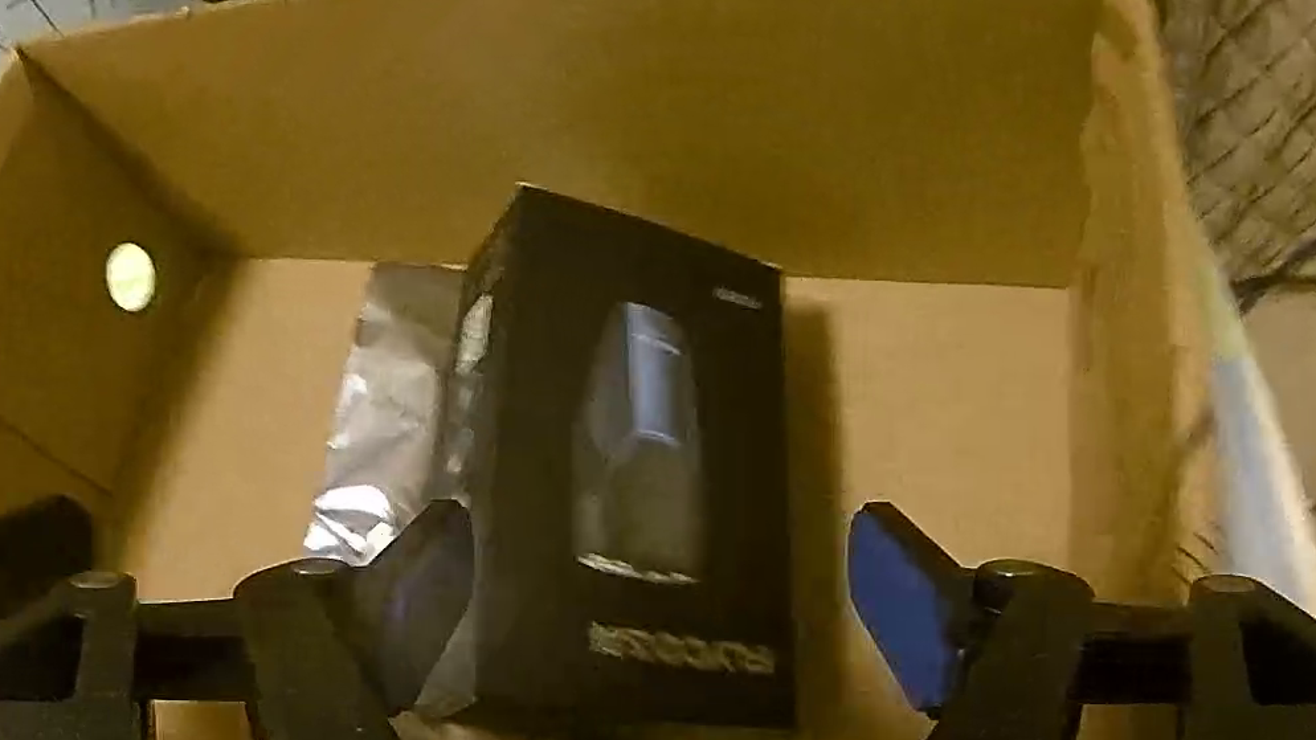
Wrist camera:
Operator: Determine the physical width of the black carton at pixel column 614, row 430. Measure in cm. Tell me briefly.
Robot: Around 8.5 cm, I'd say.
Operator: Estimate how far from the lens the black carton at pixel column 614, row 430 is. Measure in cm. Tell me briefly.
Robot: Maybe 22.4 cm.
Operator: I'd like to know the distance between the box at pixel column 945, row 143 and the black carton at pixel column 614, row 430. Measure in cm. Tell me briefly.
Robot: Roughly 10.9 cm.
